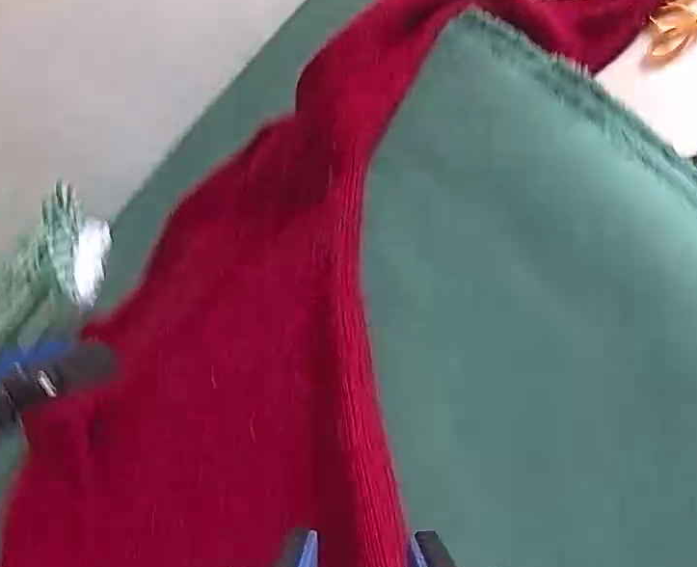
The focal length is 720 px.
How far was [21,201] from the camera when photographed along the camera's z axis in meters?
0.857

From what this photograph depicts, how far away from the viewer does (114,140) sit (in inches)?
32.31

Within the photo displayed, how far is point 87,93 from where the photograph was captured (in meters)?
0.777

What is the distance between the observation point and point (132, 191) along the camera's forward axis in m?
0.869

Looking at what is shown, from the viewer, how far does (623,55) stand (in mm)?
475

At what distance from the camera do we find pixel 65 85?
0.767m

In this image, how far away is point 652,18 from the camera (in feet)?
1.523

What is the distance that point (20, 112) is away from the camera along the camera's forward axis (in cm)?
78.1

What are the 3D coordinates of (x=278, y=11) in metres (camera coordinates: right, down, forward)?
(-0.076, -0.297, 0.740)

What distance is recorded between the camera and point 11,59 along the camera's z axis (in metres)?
0.733
